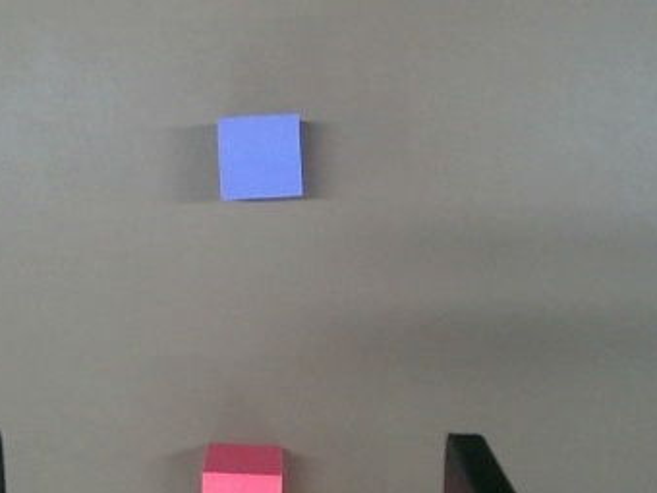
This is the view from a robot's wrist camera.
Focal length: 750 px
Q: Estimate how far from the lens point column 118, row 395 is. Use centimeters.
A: About 61.7 centimeters.
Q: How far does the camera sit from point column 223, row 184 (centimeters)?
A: About 54.7 centimeters.
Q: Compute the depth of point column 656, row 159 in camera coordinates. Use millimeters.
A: About 635 millimeters.
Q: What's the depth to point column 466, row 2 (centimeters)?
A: About 60.7 centimeters.
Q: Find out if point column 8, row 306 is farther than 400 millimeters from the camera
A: Yes.
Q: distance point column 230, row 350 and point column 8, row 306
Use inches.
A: About 7.3 inches.
